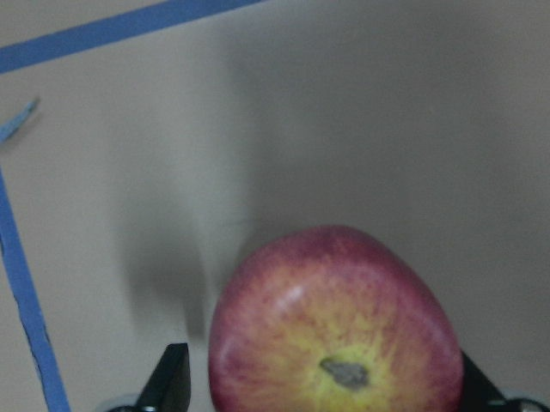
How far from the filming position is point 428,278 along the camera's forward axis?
0.526ft

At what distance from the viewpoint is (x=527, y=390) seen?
6.43 inches

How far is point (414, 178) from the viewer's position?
0.158 metres

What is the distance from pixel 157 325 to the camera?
0.166m

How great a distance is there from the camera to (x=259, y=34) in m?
0.155

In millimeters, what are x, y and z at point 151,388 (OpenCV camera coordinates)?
(-36, 52, 115)

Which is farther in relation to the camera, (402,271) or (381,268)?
(402,271)

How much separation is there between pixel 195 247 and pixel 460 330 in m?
0.113

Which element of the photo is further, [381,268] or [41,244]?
[41,244]

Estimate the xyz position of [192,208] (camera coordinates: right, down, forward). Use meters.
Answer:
(-0.034, 0.000, 0.161)

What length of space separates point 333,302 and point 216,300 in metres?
0.078

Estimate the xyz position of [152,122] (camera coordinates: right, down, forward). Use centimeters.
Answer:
(-5.0, -3.4, 15.9)

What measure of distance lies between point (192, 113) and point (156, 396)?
0.333ft

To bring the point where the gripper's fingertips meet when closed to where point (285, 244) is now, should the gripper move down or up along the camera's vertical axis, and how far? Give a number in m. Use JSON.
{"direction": "up", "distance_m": 0.046}

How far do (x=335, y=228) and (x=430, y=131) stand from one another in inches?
2.10

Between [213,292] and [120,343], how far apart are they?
0.148ft

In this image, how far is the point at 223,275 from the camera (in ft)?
0.535

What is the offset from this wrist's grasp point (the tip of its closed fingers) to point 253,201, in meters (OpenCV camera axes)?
(-0.022, -0.060, 0.000)

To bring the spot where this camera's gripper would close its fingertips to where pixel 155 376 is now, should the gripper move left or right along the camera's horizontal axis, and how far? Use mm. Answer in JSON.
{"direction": "left", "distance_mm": 50}

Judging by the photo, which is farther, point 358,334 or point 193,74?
point 193,74

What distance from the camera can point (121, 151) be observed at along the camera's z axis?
0.525 ft

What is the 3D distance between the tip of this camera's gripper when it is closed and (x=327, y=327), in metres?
0.068

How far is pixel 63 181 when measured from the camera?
16.2 centimetres

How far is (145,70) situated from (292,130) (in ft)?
0.205

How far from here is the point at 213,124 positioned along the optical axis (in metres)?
0.158
